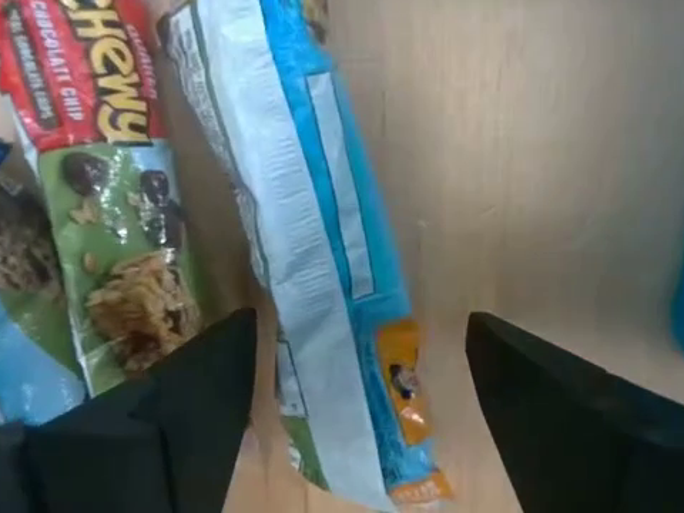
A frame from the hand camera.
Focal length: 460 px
point (341, 425) range from camera: 0.097 m
point (188, 275) range from camera: 0.101 m
point (478, 274) depth: 0.113 m
point (470, 480) ↔ point (188, 275) distance: 0.092 m
point (470, 480) z distance from camera: 0.126 m
